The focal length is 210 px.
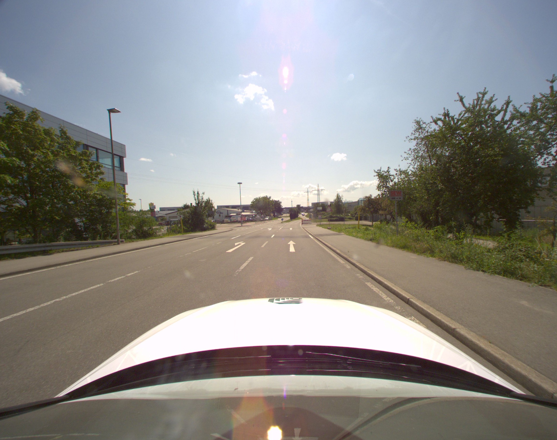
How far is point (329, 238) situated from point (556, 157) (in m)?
11.1

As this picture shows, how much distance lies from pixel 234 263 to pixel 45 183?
13528 millimetres

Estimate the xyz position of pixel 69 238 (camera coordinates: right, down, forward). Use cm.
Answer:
(-1159, 108, 1136)

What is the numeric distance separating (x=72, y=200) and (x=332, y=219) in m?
52.8

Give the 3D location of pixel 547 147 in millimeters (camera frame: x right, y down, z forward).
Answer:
(11376, -3014, 8938)

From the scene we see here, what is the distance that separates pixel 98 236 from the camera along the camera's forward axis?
12.9 m

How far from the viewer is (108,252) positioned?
9994 millimetres

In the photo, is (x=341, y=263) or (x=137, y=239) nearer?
(x=341, y=263)

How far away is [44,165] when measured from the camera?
10263 millimetres

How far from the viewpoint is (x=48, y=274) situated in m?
6.36

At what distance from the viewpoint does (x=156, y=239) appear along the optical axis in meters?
16.8

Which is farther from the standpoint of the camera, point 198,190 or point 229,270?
point 198,190

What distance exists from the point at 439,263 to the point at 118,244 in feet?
53.3

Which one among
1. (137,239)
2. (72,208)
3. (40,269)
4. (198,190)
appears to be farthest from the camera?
(198,190)

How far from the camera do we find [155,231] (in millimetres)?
17954

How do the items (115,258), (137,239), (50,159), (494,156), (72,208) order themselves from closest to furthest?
(494,156), (115,258), (50,159), (72,208), (137,239)

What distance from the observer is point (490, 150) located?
8.07 meters

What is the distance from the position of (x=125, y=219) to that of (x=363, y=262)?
57.7ft

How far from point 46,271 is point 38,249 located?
12.9 ft

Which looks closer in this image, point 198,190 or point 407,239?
point 407,239

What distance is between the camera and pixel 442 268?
17.7 feet

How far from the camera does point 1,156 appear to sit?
30.0 ft

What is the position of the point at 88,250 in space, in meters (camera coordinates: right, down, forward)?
(-10.11, 1.61, 10.85)
